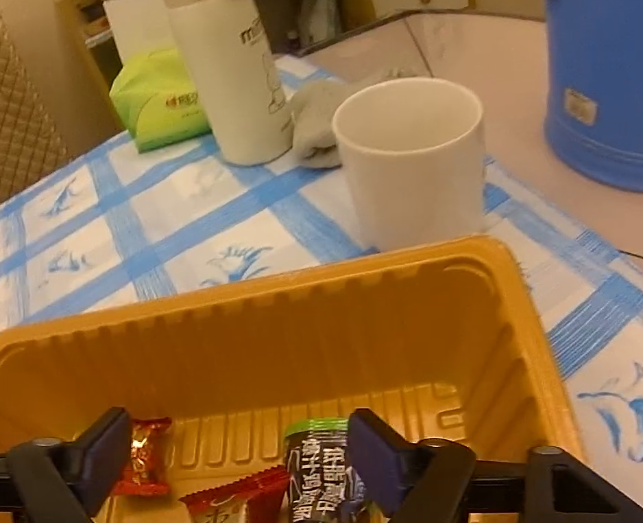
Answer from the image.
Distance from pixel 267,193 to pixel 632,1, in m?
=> 0.301 meters
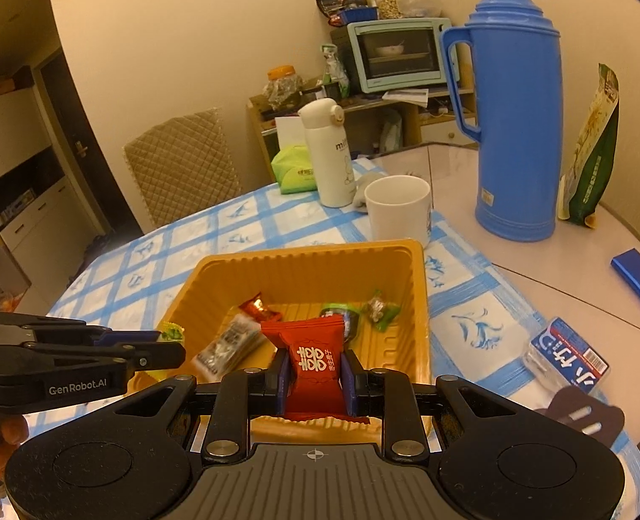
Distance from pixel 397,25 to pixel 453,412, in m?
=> 1.313 meters
